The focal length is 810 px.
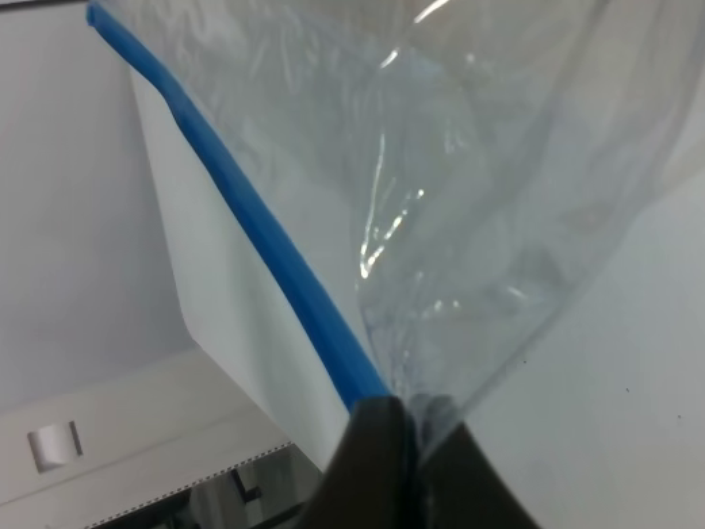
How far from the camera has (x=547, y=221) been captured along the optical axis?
0.270m

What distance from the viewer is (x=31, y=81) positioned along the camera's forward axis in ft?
2.247

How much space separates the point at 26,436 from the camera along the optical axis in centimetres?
114.3

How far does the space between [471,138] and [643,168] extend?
68mm

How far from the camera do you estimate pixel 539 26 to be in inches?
9.92

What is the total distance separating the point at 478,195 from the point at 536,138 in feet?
0.106

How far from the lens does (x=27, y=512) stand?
3.877 feet

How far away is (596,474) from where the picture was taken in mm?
298

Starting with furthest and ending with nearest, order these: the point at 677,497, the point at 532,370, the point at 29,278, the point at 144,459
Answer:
the point at 144,459 > the point at 29,278 > the point at 532,370 > the point at 677,497

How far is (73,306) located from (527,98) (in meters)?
0.616

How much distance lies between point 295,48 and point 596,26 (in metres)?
0.185

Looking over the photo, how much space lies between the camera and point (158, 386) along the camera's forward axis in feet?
4.031

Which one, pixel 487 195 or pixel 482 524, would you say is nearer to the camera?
pixel 482 524

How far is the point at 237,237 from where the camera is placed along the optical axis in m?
0.567

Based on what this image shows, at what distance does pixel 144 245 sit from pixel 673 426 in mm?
618

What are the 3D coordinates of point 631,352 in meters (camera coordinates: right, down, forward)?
(0.091, 0.029, 0.266)

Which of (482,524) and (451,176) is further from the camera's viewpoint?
(451,176)

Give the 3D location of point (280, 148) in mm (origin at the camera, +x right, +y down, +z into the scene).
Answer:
(-37, -61, 424)

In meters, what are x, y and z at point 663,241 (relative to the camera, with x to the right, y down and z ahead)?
(0.093, -0.007, 0.241)

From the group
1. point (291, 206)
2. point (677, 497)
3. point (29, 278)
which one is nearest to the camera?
point (677, 497)

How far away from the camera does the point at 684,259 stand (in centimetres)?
23.7

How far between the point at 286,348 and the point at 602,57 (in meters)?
0.348

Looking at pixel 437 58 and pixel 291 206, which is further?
pixel 291 206
